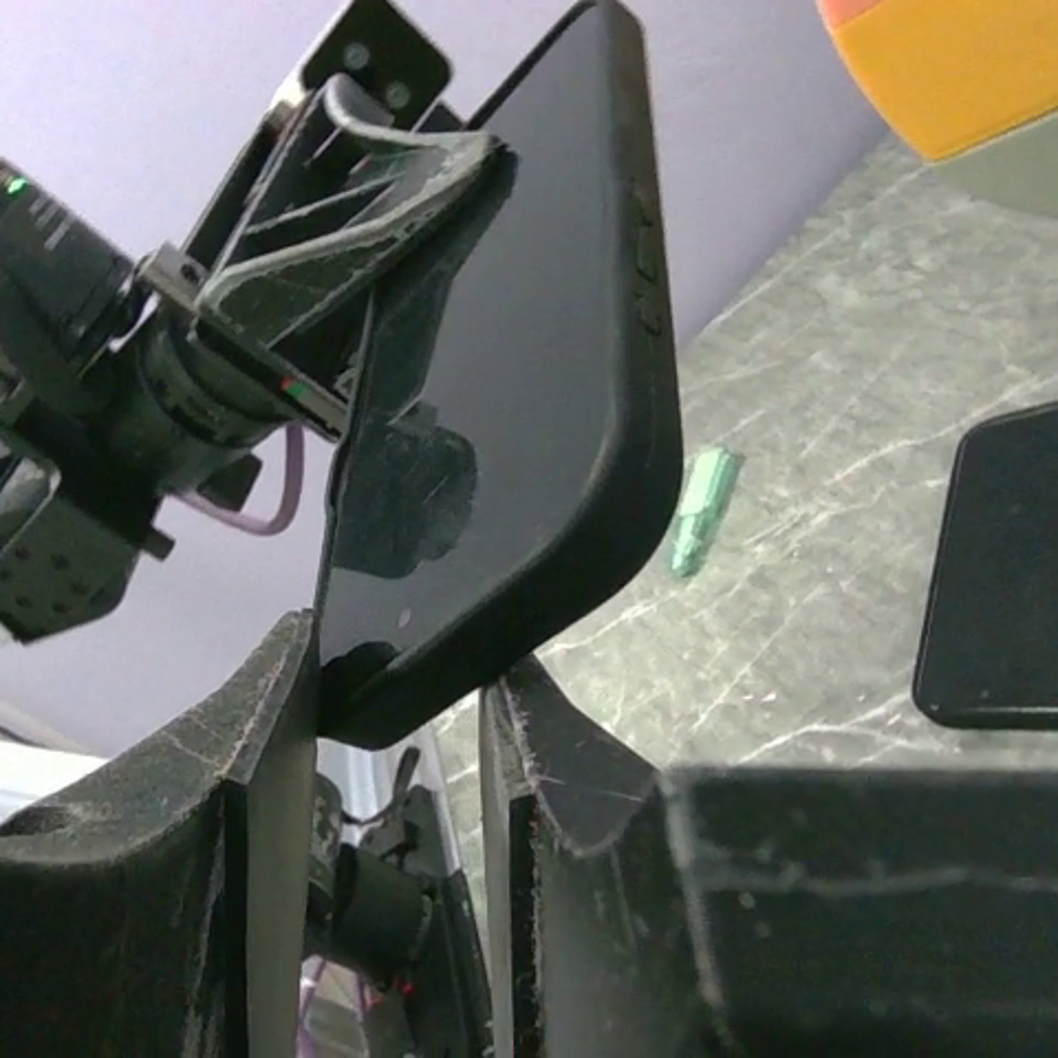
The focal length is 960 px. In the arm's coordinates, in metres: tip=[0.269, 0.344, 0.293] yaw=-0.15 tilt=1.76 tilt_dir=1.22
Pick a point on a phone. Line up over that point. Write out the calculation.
Phone: pixel (1026, 644)
Spot straight below the gripper: (412, 644)
Error right in the image ≈ 0.048 m
Error up in the image ≈ 0.163 m
Image right, in the arm's axes = (cos(yaw), sin(yaw)) = (cos(-0.15), sin(-0.15)) = (0.989, -0.149)
Image up, in the arm's axes = (-sin(yaw), cos(yaw)) = (0.149, 0.989)
Move = error right × image right + error up × image up = 0.048 × (0.989, -0.149) + 0.163 × (0.149, 0.989) = (0.072, 0.154) m
New position = tip + move = (0.269, 0.344) + (0.072, 0.154) = (0.341, 0.498) m
Length of the move = √(0.072² + 0.154²) = 0.170 m
Lined up already (within 0.02 m)? 0.170 ≥ 0.02, so no
